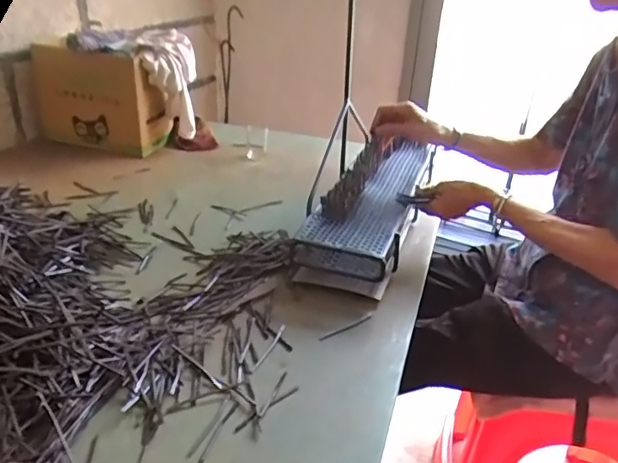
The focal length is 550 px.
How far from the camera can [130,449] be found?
580mm

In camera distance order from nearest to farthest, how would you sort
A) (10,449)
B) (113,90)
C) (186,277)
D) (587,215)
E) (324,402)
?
(10,449) < (324,402) < (587,215) < (186,277) < (113,90)

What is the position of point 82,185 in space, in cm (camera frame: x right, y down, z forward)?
(-52.1, -10.5, 125.8)

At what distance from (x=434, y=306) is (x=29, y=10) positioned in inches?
47.79

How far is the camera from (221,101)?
7.958 feet

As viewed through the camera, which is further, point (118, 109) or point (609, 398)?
point (118, 109)

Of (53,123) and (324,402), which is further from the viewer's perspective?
(53,123)

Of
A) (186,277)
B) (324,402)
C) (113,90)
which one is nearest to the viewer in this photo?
(324,402)

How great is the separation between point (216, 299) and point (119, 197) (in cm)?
47.5

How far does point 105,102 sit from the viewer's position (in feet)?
4.480

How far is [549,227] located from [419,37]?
1.592 metres

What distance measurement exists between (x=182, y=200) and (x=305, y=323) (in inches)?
18.81

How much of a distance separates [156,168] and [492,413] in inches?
36.17

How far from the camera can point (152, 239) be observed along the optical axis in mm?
1004

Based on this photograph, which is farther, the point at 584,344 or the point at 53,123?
the point at 53,123

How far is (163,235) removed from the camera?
3.341ft

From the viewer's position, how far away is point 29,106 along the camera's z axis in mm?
1415

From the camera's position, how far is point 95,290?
2.711 feet

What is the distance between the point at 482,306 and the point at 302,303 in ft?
1.005

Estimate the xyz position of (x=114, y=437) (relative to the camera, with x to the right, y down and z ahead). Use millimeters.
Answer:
(-211, 223, 594)

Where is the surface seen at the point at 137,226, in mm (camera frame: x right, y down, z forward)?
(-327, -10, 1045)

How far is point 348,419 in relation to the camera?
0.633 metres

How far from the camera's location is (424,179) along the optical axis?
1376mm
